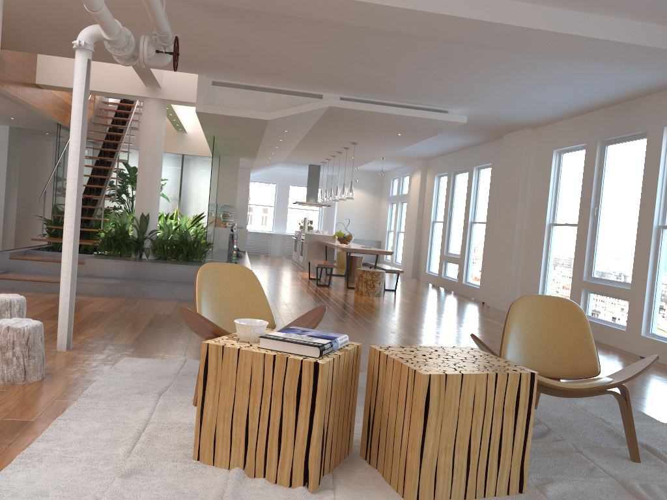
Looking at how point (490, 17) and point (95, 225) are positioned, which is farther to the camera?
point (95, 225)

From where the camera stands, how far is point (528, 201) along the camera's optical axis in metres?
8.41

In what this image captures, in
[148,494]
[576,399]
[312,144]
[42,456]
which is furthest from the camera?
[312,144]

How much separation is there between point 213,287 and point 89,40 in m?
1.93

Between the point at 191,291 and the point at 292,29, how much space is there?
3.37 metres

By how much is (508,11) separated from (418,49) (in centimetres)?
113

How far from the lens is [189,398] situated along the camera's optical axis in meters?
3.24

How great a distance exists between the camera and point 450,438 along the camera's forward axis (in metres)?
2.26

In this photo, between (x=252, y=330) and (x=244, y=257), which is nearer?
(x=252, y=330)

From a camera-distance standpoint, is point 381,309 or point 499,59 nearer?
point 499,59

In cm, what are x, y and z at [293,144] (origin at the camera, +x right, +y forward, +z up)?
(-74, 1073, 197)

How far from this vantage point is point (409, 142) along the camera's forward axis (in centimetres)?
950

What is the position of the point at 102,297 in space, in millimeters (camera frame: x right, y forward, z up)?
(-2653, 6637, -543)

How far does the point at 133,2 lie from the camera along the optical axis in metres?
4.68

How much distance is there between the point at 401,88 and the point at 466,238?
448 centimetres

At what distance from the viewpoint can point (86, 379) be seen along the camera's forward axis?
3464mm

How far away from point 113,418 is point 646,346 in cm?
518

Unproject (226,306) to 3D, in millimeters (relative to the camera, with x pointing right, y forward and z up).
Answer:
(-696, 3750, -370)

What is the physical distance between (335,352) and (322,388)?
23 cm

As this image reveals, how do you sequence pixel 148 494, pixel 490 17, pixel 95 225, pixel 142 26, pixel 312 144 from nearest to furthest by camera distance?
pixel 148 494
pixel 490 17
pixel 142 26
pixel 95 225
pixel 312 144

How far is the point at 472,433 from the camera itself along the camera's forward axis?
230cm

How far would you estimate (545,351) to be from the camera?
3408 millimetres

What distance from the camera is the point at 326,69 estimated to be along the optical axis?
6193 millimetres
